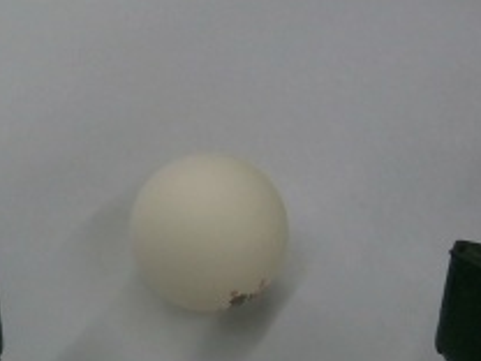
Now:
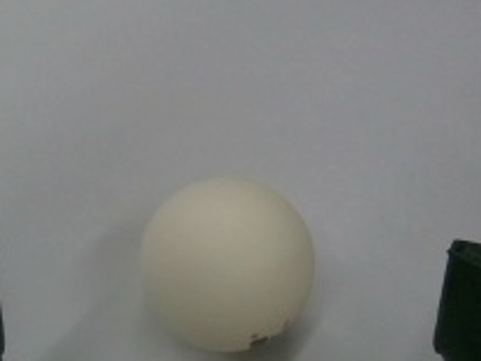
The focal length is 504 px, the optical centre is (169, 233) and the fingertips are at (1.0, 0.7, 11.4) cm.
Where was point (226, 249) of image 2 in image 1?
[208, 218]
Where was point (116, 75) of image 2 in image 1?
[108, 69]
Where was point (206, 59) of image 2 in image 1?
[193, 54]
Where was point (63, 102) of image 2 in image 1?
[57, 96]
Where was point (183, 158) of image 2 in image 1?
[171, 146]
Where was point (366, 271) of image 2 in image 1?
[342, 246]
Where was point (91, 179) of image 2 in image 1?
[83, 166]
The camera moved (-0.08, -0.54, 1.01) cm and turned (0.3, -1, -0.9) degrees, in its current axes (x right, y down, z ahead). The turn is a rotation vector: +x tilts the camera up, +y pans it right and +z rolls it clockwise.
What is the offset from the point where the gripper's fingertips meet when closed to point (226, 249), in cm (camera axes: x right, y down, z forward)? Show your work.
In image 1: (208, 218)
Lens distortion: small
With the camera's turn undone = (208, 218) rotated by (-0.3, 1, 0.9) degrees = (217, 221)
Disparity in y = 221 - 249 = -28 px
Pixels from centre = 221 - 233 = -12 px
Depth = (focal length * move down - pixels from centre * move ahead) / disparity = (504 * (-0.54) - (-12) * 1.01) / (-28) = (-272.16 - (-12.12)) / (-28) = -260.04 / (-28) = 9.3 cm
Right of the camera = (x - centre x) * depth / focal length = (226 - 169) * 9.3 / 504 = 1.1 cm
Down from the camera = (y - centre y) * depth / focal length = (249 - 233) * 9.3 / 504 = 0.3 cm
Offset = (right, down, depth) - fingertips = (1.1, 0.3, 9.3) - (1.0, 0.7, 11.4) = (0.1, -0.4, -2.1) cm
Between the fingers? maybe
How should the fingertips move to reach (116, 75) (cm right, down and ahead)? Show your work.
In image 1: (108, 69)
Lens distortion: small
With the camera's turn undone = (108, 69) rotated by (-0.3, 1, 0.9) degrees = (120, 71)
Disparity in x = 120 - 116 = 4 px, too small to triangulate
Estimated depth: about 19.0 cm
Right of the camera = (x - centre x) * depth / focal length = (116 - 169) * 19.0 / 504 = -2.0 cm
Down from the camera = (y - centre y) * depth / focal length = (75 - 233) * 19.0 / 504 = -6.0 cm
Offset = (right, down, depth) - fingertips = (-2.0, -6.0, 19.0) - (1.0, 0.7, 11.4) = (-3.0, -6.7, 7.6) cm
Between the fingers? no
